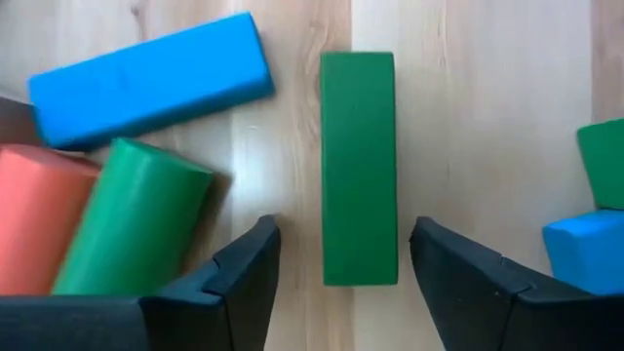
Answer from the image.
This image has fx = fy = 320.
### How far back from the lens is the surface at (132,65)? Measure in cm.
10 cm

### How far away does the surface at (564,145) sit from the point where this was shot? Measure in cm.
11 cm

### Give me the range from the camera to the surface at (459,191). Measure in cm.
11 cm

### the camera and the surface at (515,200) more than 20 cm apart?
no

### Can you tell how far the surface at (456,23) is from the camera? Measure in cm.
11 cm

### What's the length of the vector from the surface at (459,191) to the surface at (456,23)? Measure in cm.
6 cm

